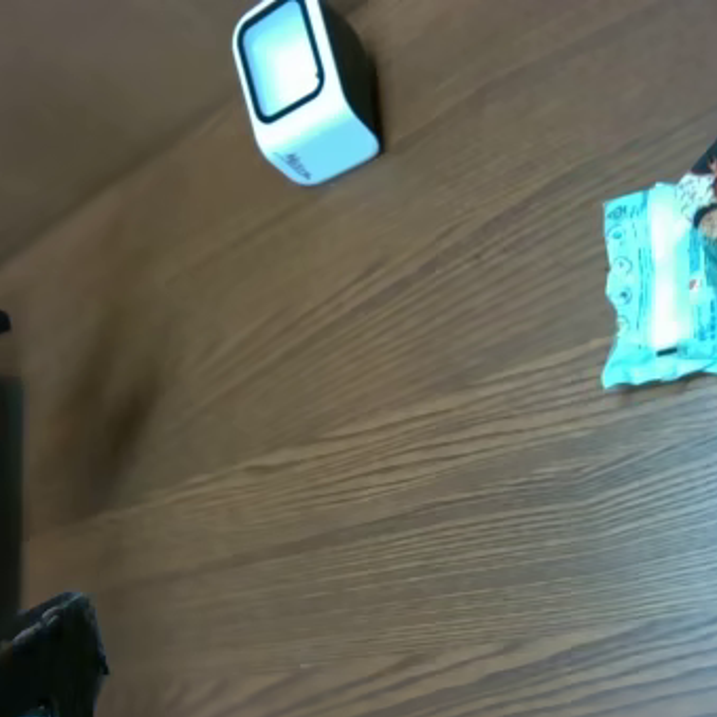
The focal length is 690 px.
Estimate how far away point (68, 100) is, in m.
0.670
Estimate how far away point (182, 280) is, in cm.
66.3
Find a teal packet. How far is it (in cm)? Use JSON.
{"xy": [682, 337], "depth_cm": 35.4}
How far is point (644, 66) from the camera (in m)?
0.440
